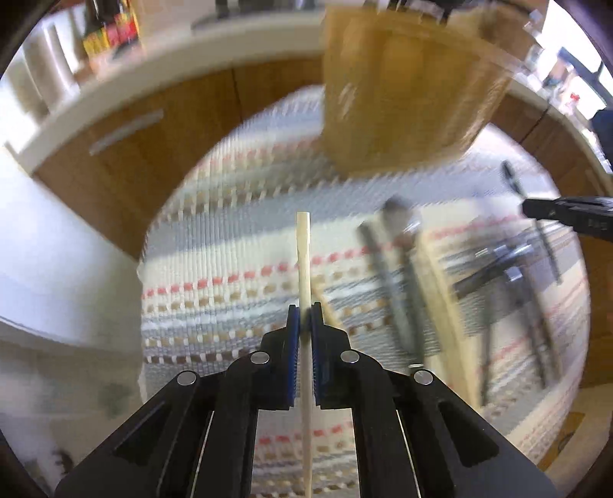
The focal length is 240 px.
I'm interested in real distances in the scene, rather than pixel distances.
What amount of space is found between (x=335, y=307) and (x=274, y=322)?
0.04 metres

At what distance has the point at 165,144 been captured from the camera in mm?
286

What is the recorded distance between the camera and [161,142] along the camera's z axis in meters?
0.28

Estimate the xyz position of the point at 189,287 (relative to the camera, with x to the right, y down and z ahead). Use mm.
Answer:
(-90, 26, 165)

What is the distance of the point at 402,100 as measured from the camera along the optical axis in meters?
0.12

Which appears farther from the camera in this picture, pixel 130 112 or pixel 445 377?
pixel 130 112

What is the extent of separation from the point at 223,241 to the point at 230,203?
0.04 meters

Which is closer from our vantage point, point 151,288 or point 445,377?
point 445,377

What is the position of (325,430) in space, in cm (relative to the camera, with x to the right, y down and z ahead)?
(1.3, 12.0, 12.8)

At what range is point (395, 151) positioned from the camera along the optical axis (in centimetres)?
17.4

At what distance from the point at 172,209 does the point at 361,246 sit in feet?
0.56

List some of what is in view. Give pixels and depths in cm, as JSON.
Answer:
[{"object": "pale chopstick", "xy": [302, 252], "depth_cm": 12.9}, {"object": "wooden divided utensil tray", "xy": [402, 95], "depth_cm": 12.0}, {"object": "striped woven mat", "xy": [229, 245], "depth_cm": 17.8}]

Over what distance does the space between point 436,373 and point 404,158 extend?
181 millimetres

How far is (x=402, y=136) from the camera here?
6.24 inches

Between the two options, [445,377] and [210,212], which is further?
[210,212]

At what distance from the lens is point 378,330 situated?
0.15 m

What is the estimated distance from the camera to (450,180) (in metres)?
0.21

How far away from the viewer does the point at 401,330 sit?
6.06 inches
